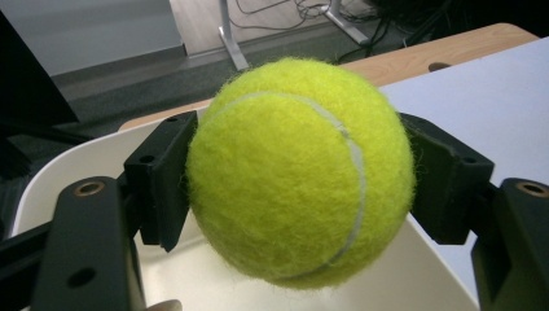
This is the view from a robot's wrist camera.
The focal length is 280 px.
Prompt: Pixel x=355, y=287 vs the ball @ x=301, y=172: is the first one farther from the camera?
Response: Yes

Prompt: From the camera's point of view, which is nearer: pixel x=277, y=16 or pixel x=202, y=175?
Response: Pixel x=202, y=175

Prompt: Range to pixel x=144, y=192?
Response: 7.8 centimetres

Prompt: From this vantage point, how far off is pixel x=75, y=171?
Response: 18.4 centimetres

